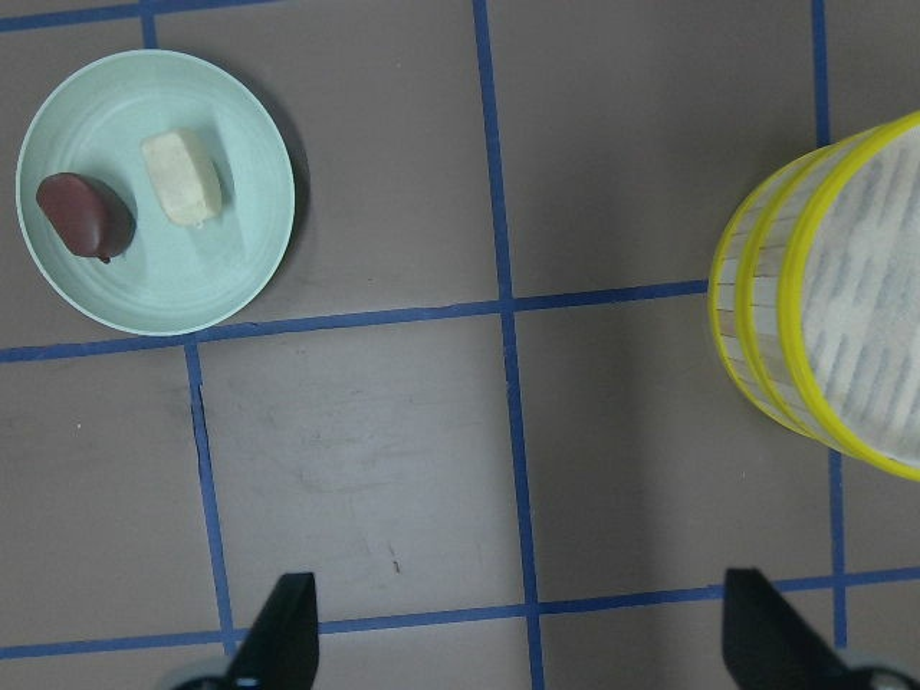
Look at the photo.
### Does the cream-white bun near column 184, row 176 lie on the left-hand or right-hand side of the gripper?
left

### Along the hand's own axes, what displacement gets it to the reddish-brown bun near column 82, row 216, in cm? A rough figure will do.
left by 28 centimeters; up by 12 centimeters; forward by 31 centimeters

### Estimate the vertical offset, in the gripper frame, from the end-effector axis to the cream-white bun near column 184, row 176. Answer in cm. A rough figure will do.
up by 14 centimeters

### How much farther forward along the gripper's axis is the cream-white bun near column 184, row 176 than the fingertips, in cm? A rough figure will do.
approx. 31 centimeters

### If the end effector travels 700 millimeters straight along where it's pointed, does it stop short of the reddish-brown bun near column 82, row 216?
no

